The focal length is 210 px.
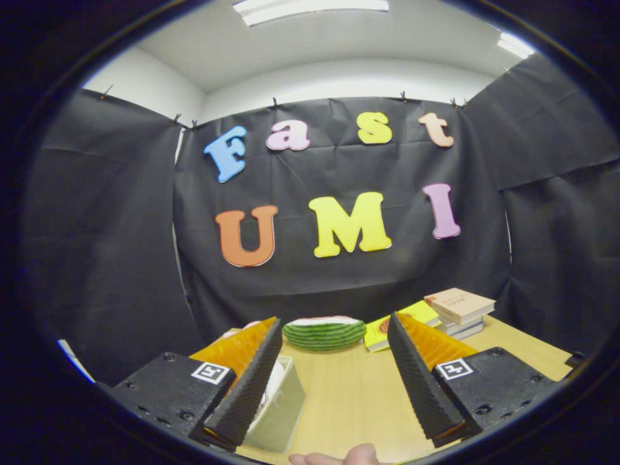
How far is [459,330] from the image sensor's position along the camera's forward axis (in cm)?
47.9

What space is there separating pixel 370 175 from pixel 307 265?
0.546 metres

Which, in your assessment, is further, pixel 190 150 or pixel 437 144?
pixel 190 150

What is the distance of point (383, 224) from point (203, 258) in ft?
2.876

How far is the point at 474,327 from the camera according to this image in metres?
0.467

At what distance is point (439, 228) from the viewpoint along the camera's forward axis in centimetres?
83.4

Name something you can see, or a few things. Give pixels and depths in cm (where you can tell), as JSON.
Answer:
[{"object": "translucent storage box", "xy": [279, 407]}, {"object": "yellow book", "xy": [376, 334], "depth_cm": 62.0}, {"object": "pale wooden bench", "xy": [356, 394]}, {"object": "striped green watermelon slice", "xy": [324, 332], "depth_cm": 60.3}]

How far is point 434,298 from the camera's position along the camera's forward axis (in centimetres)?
68.5

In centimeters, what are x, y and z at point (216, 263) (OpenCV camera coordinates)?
(-46.0, 16.9, 93.7)

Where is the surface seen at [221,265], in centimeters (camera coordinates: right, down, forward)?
(-43.2, 18.2, 93.9)

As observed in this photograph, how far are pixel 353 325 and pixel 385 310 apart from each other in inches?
11.58

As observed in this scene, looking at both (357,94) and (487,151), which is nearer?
(487,151)

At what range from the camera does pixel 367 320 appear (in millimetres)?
852

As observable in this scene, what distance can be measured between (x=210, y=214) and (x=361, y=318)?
0.938m

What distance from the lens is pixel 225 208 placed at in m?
0.970

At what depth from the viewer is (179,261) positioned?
3.127 feet

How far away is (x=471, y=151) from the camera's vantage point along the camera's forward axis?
0.821 m
